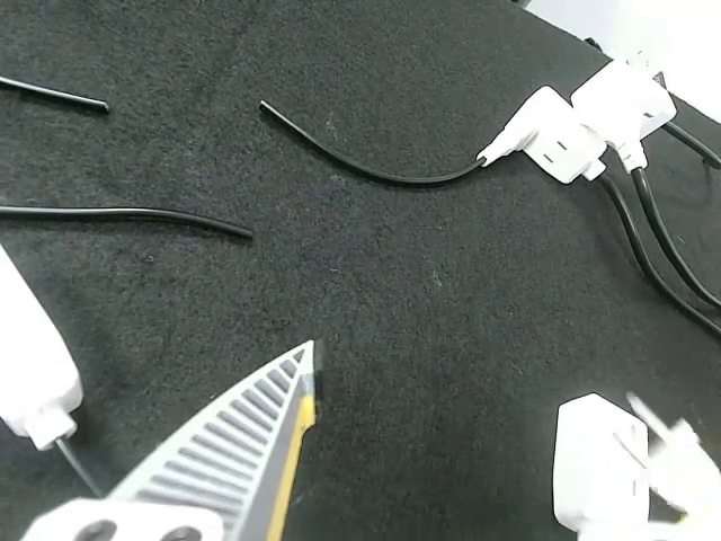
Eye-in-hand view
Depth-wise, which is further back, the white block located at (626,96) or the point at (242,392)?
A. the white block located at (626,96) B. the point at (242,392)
A
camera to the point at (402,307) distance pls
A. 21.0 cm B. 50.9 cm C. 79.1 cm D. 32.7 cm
A
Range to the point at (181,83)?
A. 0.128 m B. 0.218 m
B
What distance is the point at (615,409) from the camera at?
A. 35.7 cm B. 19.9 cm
B
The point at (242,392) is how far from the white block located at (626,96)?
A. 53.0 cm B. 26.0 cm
B
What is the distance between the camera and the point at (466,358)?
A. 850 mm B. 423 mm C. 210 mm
C
